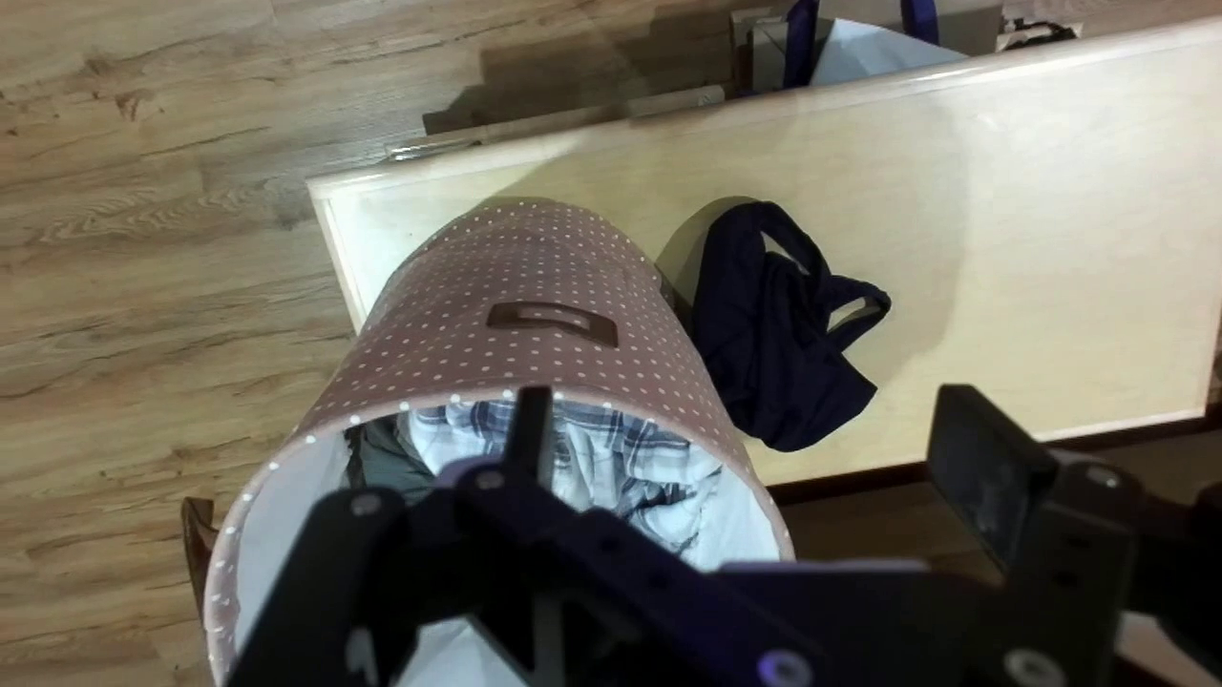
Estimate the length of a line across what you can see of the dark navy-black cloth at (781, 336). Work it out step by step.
Actual size ≈ 25.3 cm
Endpoints: (699, 269), (866, 404)
Size in pixels = √((866 − 699)² + (404 − 269)²) = 215 px
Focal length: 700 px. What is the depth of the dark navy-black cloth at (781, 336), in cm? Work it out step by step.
Distance = focal length × actual size ÷ size in pixels = 700 × 25.3 ÷ 215 = 82.4 cm
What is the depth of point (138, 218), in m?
1.233
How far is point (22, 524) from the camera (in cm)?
147.7
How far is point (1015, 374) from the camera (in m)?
0.896
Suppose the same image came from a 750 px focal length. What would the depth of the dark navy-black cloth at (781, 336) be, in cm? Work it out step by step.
Distance = focal length × actual size ÷ size in pixels = 750 × 25.3 ÷ 215 = 88.3 cm
